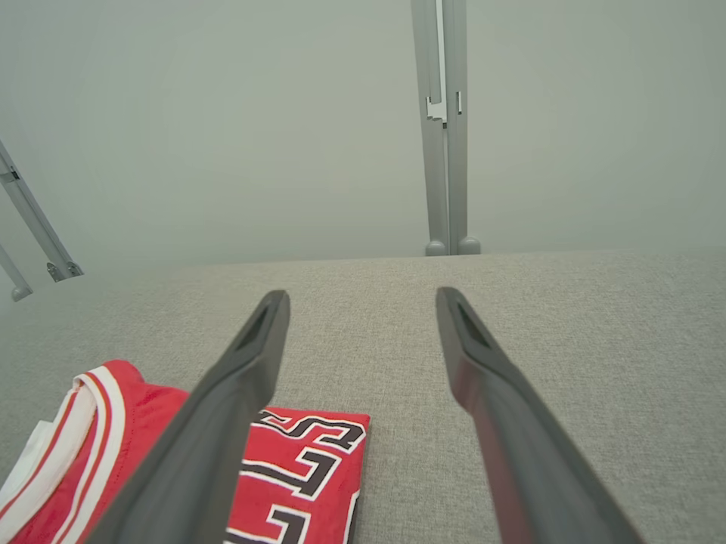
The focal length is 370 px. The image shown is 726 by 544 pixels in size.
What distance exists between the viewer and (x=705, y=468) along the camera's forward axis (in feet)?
0.645

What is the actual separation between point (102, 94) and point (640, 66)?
3.084 ft

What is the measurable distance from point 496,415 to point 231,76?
73.7cm

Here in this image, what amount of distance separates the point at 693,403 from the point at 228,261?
832mm

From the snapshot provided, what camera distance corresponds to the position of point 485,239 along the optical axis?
0.728m

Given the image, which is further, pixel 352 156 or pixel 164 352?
pixel 352 156

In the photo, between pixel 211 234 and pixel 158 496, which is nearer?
pixel 158 496

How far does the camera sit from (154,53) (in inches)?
25.60

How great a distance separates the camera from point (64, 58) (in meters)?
0.681

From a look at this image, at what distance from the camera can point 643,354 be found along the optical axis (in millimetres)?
267

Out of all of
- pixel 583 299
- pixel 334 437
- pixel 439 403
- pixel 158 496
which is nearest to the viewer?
pixel 158 496

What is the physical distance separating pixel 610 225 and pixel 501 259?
378 millimetres

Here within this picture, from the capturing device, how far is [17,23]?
65.9cm

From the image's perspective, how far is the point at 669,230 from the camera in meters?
0.645

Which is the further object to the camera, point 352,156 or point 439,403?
point 352,156

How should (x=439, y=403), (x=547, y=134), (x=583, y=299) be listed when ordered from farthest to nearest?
(x=547, y=134) > (x=583, y=299) > (x=439, y=403)

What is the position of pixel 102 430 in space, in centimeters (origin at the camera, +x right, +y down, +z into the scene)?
(-16.3, 10.0, 22.5)

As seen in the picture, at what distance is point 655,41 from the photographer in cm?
51.8

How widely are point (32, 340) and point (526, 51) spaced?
763 mm

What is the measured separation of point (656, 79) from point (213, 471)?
731 mm

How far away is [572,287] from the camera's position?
34.9 cm

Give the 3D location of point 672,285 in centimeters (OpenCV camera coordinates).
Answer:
(27.5, 1.2, 33.4)

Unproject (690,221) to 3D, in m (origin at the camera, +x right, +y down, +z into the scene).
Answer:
(0.552, -0.086, 0.630)
